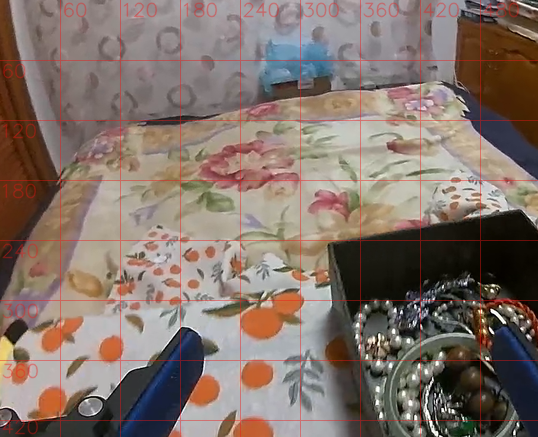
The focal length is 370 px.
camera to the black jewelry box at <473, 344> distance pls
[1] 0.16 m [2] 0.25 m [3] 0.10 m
1
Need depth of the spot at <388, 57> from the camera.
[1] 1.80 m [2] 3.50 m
1
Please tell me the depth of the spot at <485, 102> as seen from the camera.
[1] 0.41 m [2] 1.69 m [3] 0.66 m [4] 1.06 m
2
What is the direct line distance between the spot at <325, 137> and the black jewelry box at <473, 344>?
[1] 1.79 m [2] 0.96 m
2
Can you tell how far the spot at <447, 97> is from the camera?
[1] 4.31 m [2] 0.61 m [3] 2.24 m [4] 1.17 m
4
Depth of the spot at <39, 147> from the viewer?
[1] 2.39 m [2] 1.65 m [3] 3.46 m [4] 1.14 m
2
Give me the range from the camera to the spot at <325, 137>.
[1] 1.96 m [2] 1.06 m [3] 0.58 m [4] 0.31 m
2
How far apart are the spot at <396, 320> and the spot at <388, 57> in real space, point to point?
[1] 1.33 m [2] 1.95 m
2
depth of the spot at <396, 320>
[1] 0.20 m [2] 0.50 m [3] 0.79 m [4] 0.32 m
1
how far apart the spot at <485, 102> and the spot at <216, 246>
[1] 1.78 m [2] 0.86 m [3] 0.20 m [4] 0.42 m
1
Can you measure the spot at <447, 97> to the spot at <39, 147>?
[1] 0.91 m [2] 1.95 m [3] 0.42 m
2
